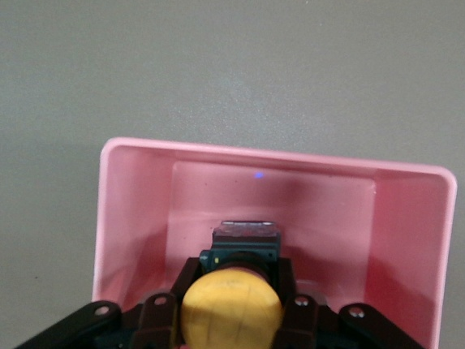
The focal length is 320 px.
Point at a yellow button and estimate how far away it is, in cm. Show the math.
Location: (231, 312)
Opposite edges: (181, 312), (282, 312)
Size in the image = 282 - 181 = 101 px
Physical size ≈ 3.7 cm
Depth = focal length × physical size / size in the image = 320 × 3.7 / 101 = 11.7 cm
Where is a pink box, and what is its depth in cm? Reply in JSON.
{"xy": [365, 223], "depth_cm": 20.1}
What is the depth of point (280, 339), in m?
0.09
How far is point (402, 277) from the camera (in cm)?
16.3
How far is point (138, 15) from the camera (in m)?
0.20
